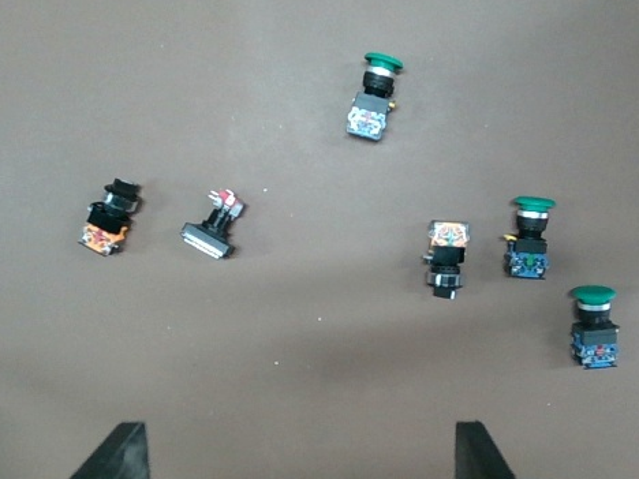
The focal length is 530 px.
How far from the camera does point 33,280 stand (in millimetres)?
576

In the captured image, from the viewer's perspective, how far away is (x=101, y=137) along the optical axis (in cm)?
55.5

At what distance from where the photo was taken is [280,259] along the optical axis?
552 mm

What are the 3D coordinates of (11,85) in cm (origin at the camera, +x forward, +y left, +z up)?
(55.7, 32.0, 16.1)

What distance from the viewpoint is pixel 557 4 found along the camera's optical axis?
507mm

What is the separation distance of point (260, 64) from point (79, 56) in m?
0.187

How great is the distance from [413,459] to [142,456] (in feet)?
1.478

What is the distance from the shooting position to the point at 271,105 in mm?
538

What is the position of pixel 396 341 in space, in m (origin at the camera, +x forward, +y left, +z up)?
(0.551, -0.081, -0.108)

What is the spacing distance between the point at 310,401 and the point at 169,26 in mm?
415

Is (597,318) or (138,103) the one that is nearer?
(597,318)

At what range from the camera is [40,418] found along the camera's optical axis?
592 millimetres

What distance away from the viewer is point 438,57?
0.521 m

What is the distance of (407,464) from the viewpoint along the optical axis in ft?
1.849

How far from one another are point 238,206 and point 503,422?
0.359 meters

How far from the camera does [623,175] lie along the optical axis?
0.518 m

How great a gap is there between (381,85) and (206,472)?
1.488 ft

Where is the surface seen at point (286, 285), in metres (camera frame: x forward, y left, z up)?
(0.555, 0.035, -0.049)

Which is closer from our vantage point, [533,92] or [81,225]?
[533,92]

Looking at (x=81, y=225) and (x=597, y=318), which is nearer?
(x=597, y=318)

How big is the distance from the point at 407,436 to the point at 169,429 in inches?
10.27
